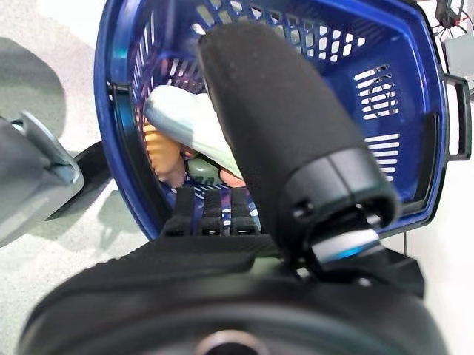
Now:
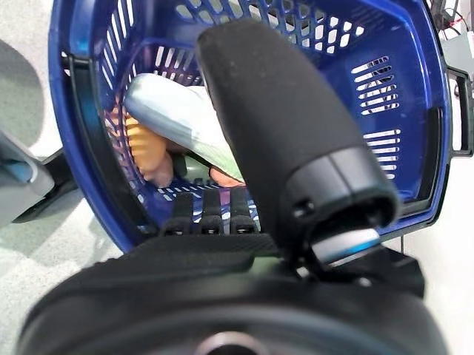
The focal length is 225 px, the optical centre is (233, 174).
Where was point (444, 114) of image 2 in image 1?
[441, 120]
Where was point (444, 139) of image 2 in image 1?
[440, 143]
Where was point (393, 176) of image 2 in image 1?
[392, 178]
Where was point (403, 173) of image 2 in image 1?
[402, 175]
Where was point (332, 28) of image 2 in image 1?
[335, 39]
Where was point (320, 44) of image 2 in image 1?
[323, 53]
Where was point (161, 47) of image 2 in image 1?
[176, 59]
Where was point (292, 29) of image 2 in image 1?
[298, 42]
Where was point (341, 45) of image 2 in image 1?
[344, 54]
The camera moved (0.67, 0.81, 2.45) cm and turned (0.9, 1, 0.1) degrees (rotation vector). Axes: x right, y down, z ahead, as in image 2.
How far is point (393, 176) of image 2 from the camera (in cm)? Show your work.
Same point in image 1: (392, 178)
Lens distortion: small
Corrected for the turn = (392, 178) rotated by (-0.9, -1, -0.1) degrees = (386, 181)
Disparity in x = 386 - 393 = -7 px, too small to triangulate
Depth ≈ 32.2 cm
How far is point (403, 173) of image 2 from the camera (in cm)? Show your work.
Same point in image 1: (402, 175)
Lens distortion: small
Corrected for the turn = (402, 175) rotated by (-0.9, -1, -0.1) degrees = (396, 178)
Disparity in x = 396 - 403 = -7 px, too small to triangulate
Depth ≈ 31.4 cm
